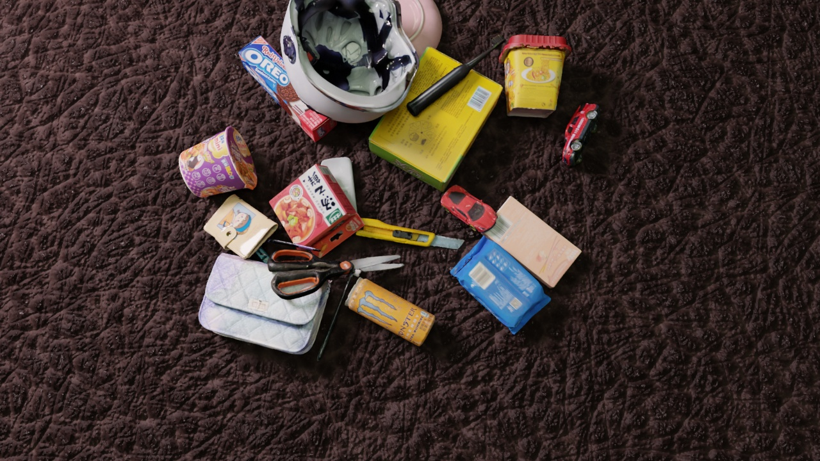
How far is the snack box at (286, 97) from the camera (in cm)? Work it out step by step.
Edges: (246, 45), (328, 131)
Physical span ~ 21.6 cm
Span in pixels = sqrt((328 - 246)**2 + (131 - 45)**2) = 119 px
Focal length ~ 590 px
Depth = focal length * physical span / span in pixels = 590 * 21.6 / 119 = 107.1 cm
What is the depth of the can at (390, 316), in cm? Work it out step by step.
Edges: (351, 289), (429, 331)
Physical span ~ 15.0 cm
Span in pixels = sqrt((429 - 351)**2 + (331 - 289)**2) = 89 px
Depth = focal length * physical span / span in pixels = 590 * 15.0 / 89 = 99.4 cm
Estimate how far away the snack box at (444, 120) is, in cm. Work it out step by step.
Edges: (459, 62), (397, 167)
Physical span ~ 21.6 cm
Span in pixels = sqrt((459 - 397)**2 + (167 - 62)**2) = 122 px
Depth = focal length * physical span / span in pixels = 590 * 21.6 / 122 = 104.5 cm
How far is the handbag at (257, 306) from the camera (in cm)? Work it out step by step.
Edges: (205, 289), (320, 322)
Physical span ~ 19.9 cm
Span in pixels = sqrt((320 - 205)**2 + (322 - 289)**2) = 120 px
Depth = focal length * physical span / span in pixels = 590 * 19.9 / 120 = 97.8 cm
